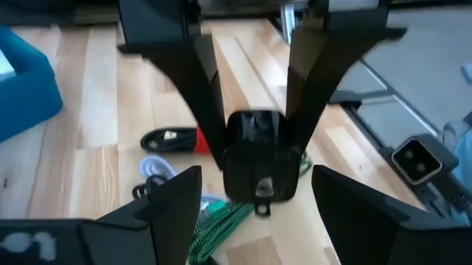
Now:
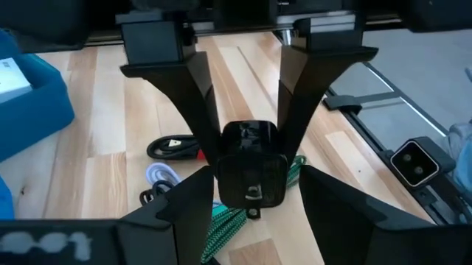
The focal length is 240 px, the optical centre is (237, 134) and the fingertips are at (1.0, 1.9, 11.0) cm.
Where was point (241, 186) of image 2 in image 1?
[249, 180]
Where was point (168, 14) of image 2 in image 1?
out of view
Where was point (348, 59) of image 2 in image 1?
[373, 39]
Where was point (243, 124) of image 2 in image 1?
[249, 111]
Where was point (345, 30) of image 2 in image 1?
[368, 8]
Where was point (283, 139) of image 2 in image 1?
[292, 130]
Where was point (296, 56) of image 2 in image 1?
[311, 38]
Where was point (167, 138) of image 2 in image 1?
[161, 130]
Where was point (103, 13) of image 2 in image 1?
out of view
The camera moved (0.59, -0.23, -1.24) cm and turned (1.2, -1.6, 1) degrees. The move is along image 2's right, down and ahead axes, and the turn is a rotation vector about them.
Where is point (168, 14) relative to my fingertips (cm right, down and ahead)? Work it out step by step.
Match in image 1: out of view, so can't triangulate
Depth by eye ~ 9.1 cm
Right of the camera = (x - centre x) * depth / focal length = (168 - 237) * 9.1 / 240 = -2.6 cm
Down from the camera = (y - centre y) * depth / focal length = (14 - 134) * 9.1 / 240 = -4.5 cm
Offset = (right, down, depth) - fingertips = (-2.6, -4.5, 9.1) - (1.0, 1.9, 11.0) = (-3.6, -6.4, -1.9) cm
Between the fingers? no
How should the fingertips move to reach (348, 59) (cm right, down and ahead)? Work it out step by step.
Match in image 1: (373, 39)
Lens distortion: small
Corrected for the turn = (373, 39) rotated by (-1.2, 1.6, -1) degrees = (379, 41)
Parallax in x = 379 - 348 = 31 px
Pixels from centre = 379 - 237 = 142 px
Depth = (focal length * move right - pixels from centre * move ahead) / parallax = (240 * 0.59 - 142 * (-1.24)) / 31 = (141.6 - (-176.08)) / 31 = 317.68 / 31 = 10.2 cm
Right of the camera = (x - centre x) * depth / focal length = (348 - 237) * 10.2 / 240 = 4.7 cm
Down from the camera = (y - centre y) * depth / focal length = (59 - 134) * 10.2 / 240 = -3.2 cm
Offset = (right, down, depth) - fingertips = (4.7, -3.2, 10.2) - (1.0, 1.9, 11.0) = (3.7, -5.1, -0.8) cm
Between the fingers? no
